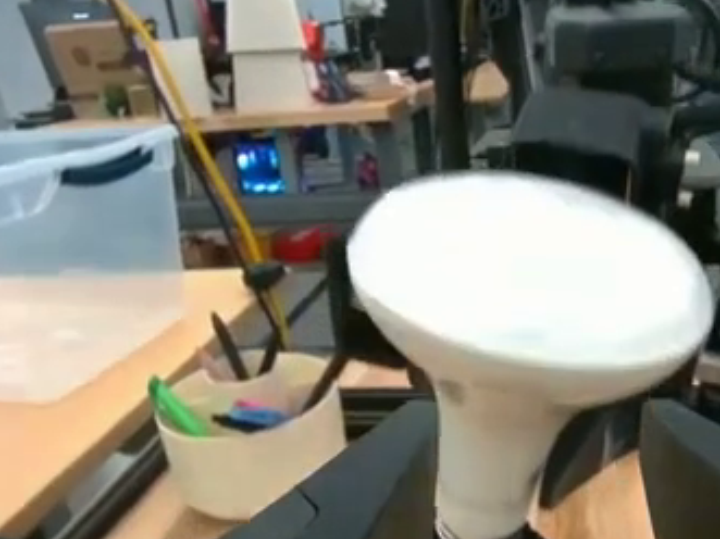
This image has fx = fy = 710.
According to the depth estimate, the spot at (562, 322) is 16 cm from the camera.
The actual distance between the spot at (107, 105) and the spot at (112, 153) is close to 183 cm.
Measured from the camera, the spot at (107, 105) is 254 cm away.
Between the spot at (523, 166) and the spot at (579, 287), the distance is 9 cm.
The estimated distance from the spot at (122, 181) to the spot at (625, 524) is 66 cm.
